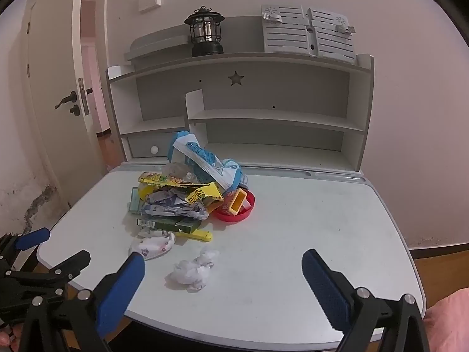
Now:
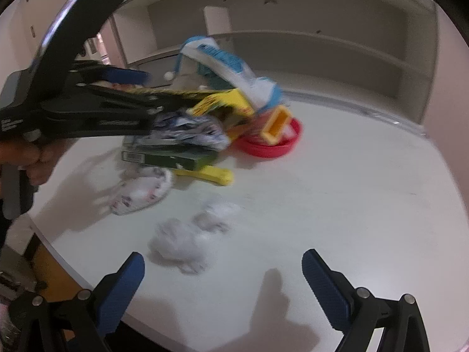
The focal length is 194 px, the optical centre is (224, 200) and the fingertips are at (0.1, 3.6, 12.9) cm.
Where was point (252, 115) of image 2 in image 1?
[222, 198]
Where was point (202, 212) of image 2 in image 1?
[199, 256]
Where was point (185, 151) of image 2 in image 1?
[181, 220]
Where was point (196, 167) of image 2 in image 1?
[191, 231]
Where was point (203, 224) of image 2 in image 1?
[200, 263]
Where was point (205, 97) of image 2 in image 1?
[195, 190]
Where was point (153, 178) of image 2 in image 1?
[163, 238]
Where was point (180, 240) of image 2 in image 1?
[189, 271]
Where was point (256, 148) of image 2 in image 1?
[225, 217]
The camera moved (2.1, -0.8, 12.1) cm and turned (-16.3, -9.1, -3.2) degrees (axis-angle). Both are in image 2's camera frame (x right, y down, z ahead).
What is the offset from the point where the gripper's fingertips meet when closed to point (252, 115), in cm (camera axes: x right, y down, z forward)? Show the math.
In image 1: (222, 198)
Lens distortion: too large to triangulate
Depth by eye: about 16.8 cm
Right of the camera: about 2.6 cm
Down from the camera: about -8.0 cm
From the fingertips = (right, down, depth) - fingertips = (2.6, -8.0, 16.8) - (0.1, 3.6, 12.9) = (2.5, -11.6, 3.9) cm
Is that point where the fingertips would close? no
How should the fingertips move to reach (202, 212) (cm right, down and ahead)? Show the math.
In image 1: (199, 256)
Lens distortion: small
With the camera's turn undone = (199, 256) rotated by (16.3, 9.1, 3.2) degrees = (229, 198)
Disparity in x = 229 - 202 = 27 px
Pixels from centre = 229 - 224 = 5 px
Depth = (focal length * move right - pixels from centre * move ahead) / disparity = (194 * 2.1 - 5 * 12.1) / 27 = (407.4 - 60.5) / 27 = 346.9 / 27 = 12.8 cm
Right of the camera = (x - centre x) * depth / focal length = (202 - 224) * 12.8 / 194 = -1.5 cm
Down from the camera = (y - centre y) * depth / focal length = (212 - 200) * 12.8 / 194 = 0.8 cm
From the fingertips = (right, down, depth) - fingertips = (-1.5, 0.8, 12.8) - (0.1, 3.6, 12.9) = (-1.6, -2.8, -0.1) cm
Is that point where the fingertips would close? no
